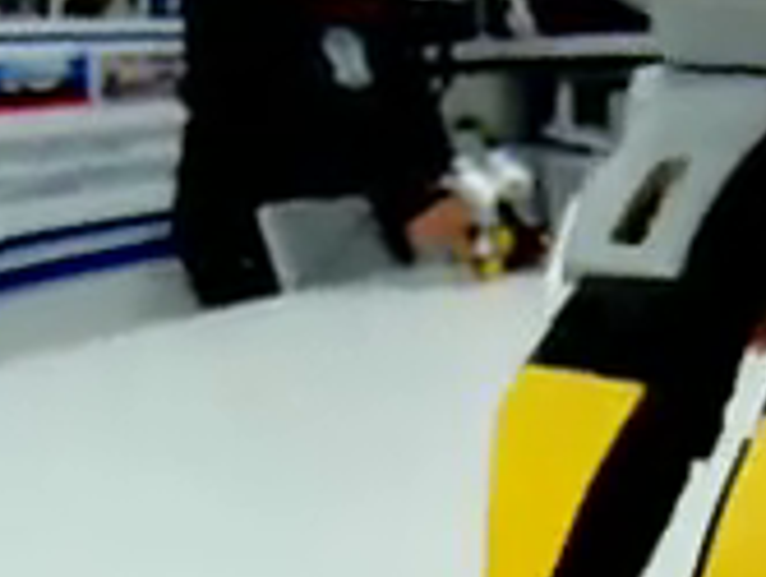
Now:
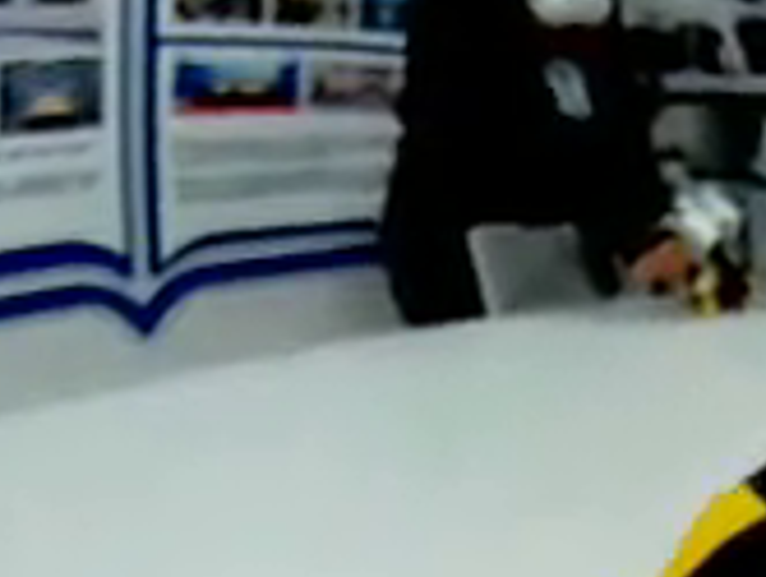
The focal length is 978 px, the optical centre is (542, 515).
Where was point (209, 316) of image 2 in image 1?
[11, 322]
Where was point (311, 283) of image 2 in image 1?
[110, 281]
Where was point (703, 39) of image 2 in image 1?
[492, 6]
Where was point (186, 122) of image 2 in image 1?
out of view
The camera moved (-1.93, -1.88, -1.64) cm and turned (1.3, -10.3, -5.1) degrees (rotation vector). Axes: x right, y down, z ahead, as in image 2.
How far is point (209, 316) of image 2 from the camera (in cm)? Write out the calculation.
Same point in image 1: (11, 322)
Lens distortion: too large to triangulate
Depth by eye ≈ 238.8 cm
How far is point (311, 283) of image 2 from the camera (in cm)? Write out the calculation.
Same point in image 1: (110, 281)
Lens distortion: too large to triangulate
Depth by eye ≈ 259.7 cm
